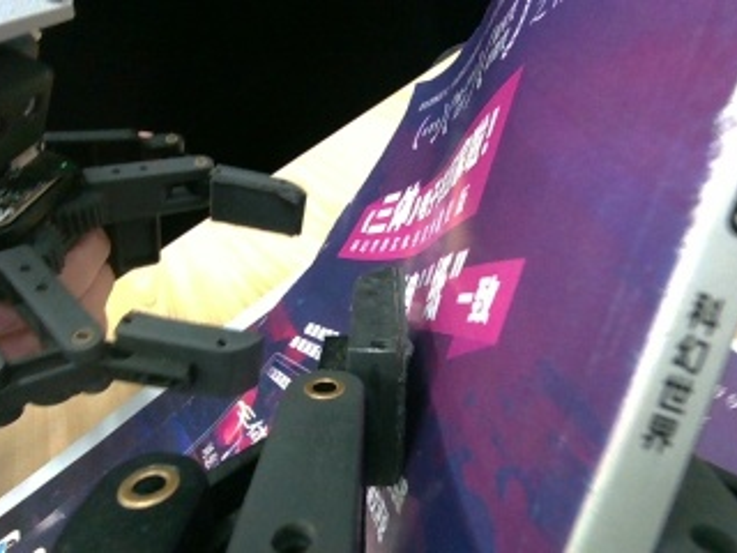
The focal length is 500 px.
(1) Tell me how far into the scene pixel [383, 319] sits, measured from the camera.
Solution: 9.0 cm
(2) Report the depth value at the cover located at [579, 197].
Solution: 5.6 cm
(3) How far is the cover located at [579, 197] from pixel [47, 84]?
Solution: 18.8 cm
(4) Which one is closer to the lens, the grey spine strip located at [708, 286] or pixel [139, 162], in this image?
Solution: the grey spine strip located at [708, 286]
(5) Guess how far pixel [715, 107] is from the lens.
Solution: 4.2 cm
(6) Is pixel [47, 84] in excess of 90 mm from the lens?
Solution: yes
